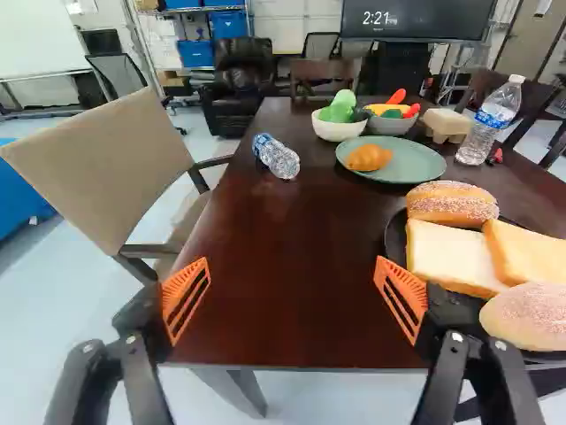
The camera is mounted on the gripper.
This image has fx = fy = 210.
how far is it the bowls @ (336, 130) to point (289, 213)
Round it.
The distance is about 34 centimeters.
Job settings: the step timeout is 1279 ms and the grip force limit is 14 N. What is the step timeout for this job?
1279 ms
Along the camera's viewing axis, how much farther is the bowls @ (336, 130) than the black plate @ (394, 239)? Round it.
About 27 centimeters.
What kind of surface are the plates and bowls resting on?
They are resting on a dark brown table.
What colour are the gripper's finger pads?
The gripper's finger pads are orange.
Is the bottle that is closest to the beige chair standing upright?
No, that bottle is lying on its side.
